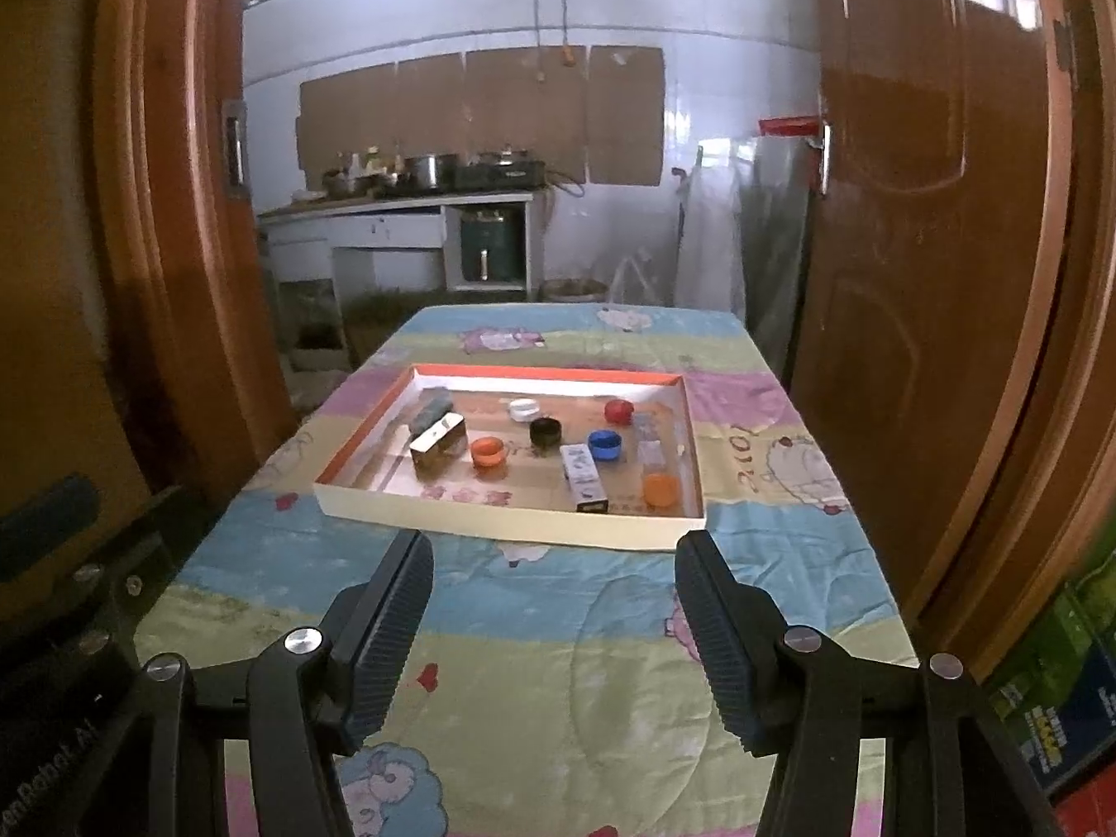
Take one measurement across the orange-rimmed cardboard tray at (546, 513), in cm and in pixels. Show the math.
Actual size ~ 31.2 cm
Edge pixels: (341, 447), (697, 463)
Apparent size = sqrt((697 - 341)**2 + (463 - 447)**2) = 356 px
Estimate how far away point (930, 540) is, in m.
0.56
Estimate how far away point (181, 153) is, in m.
0.29
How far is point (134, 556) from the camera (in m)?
0.09
